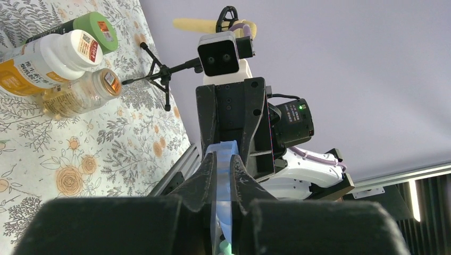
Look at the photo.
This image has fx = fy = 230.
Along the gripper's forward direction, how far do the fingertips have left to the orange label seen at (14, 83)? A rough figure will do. About 11 centimeters.
